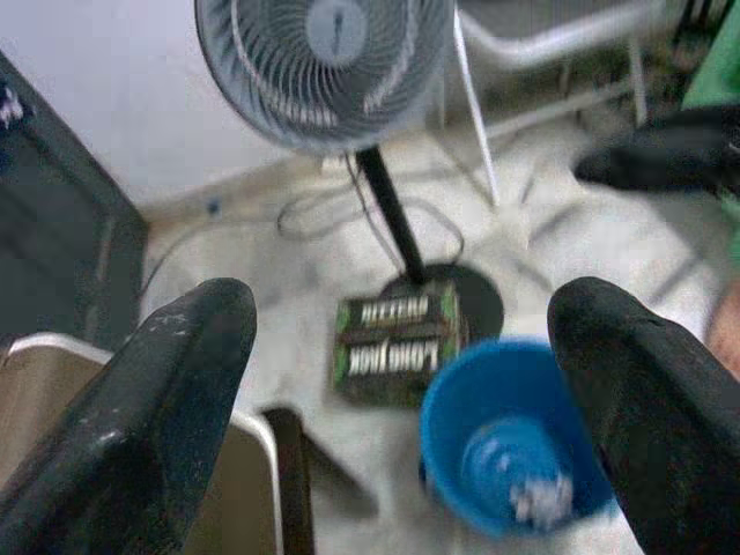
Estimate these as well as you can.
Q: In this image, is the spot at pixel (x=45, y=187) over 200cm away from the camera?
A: No
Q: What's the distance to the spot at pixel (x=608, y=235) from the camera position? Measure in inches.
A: Around 39.9in
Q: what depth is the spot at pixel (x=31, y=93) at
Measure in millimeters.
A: Around 1035mm
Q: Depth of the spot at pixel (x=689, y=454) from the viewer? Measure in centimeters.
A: Around 6.1cm
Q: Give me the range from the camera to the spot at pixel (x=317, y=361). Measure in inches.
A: Around 39.0in
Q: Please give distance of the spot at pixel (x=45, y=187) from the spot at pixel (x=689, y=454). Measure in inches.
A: Around 47.1in
